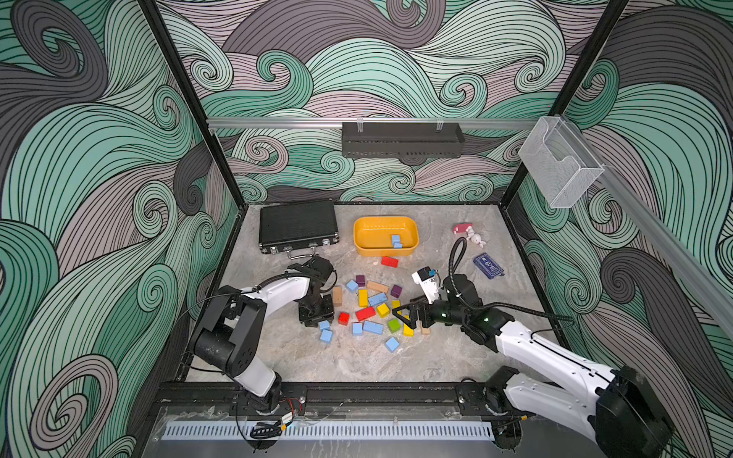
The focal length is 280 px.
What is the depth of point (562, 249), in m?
0.94
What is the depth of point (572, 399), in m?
0.52
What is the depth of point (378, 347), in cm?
84.3
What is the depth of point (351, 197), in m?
1.26
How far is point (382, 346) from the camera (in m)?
0.84
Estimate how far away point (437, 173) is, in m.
1.17
